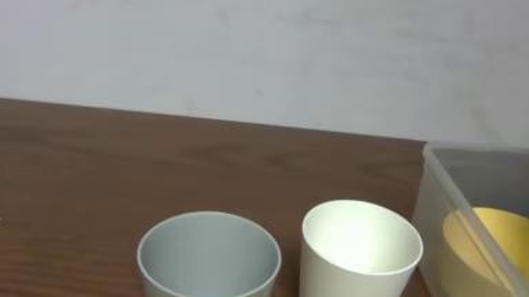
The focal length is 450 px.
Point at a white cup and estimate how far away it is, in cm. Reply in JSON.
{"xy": [361, 246], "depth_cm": 32.2}
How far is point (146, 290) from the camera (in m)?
0.238
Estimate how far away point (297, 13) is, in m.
0.527
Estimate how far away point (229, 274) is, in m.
0.295
